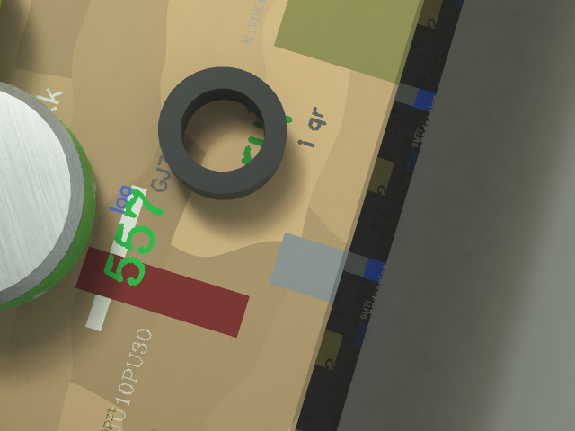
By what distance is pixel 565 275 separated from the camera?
1.618ft

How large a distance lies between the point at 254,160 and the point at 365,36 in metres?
0.073

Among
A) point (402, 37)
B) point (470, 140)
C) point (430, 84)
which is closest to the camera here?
point (402, 37)

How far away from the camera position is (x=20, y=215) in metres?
0.336

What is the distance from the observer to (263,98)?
1.180 ft

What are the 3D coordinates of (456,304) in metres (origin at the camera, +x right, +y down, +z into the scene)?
(0.132, 0.070, 0.740)

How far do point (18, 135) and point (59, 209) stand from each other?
3.1 cm

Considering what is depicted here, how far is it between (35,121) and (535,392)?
11.36 inches

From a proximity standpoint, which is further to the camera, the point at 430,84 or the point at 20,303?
the point at 430,84

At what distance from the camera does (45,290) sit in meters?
0.358

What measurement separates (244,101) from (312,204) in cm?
4.8

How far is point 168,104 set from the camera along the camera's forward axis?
35.8cm

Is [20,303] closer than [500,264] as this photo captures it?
Yes

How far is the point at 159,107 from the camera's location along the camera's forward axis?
37.7 cm

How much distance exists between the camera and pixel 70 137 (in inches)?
13.50

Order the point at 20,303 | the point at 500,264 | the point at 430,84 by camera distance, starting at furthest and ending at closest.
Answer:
the point at 430,84, the point at 500,264, the point at 20,303

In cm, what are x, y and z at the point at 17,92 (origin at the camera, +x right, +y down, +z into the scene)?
(-9.8, -4.4, 34.2)

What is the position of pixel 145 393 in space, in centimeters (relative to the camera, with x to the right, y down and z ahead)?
(-5.5, 6.9, 36.5)

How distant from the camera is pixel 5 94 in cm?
34.0

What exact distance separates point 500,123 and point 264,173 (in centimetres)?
47.4

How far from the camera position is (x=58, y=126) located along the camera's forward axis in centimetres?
34.2
